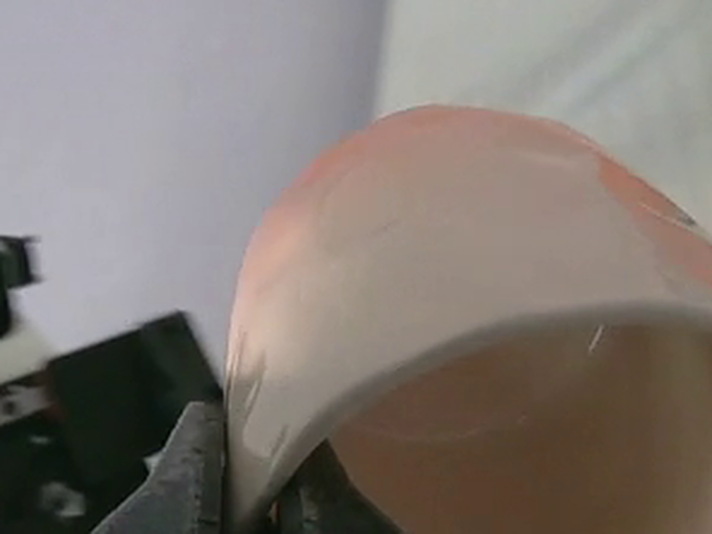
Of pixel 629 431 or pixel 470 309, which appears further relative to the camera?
pixel 629 431

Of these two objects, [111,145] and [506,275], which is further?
[111,145]

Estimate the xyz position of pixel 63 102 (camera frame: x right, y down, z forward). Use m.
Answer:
(-0.265, -0.149, 0.837)

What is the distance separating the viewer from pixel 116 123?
861 millimetres

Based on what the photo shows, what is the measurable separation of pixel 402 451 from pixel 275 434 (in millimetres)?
77

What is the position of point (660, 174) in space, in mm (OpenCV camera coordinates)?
(182, -55, 587)

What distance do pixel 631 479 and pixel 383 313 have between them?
74 mm

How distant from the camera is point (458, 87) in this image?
80.0 centimetres

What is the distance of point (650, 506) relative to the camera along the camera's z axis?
6.30 inches

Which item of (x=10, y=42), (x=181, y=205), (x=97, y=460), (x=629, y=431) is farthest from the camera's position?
(x=181, y=205)

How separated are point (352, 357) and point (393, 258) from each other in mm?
20

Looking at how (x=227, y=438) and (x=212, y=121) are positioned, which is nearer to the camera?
(x=227, y=438)

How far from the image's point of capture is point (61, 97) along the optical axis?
0.84 m

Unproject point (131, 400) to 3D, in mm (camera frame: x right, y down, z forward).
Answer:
(-87, 52, 357)

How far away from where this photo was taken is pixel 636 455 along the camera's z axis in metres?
0.17

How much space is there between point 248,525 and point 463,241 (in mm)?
45

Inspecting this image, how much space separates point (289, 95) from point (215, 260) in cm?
18.6

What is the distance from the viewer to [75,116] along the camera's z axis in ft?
2.76

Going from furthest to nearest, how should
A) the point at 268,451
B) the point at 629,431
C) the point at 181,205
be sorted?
the point at 181,205 > the point at 629,431 > the point at 268,451

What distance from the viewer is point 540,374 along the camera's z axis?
0.18 m

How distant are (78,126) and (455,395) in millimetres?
729

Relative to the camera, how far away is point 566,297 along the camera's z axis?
0.11 meters

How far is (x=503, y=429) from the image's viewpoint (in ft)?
0.61
